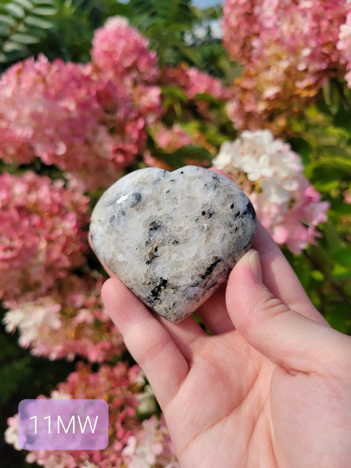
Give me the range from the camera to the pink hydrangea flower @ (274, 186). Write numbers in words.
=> Three hundred sixty-one millimetres
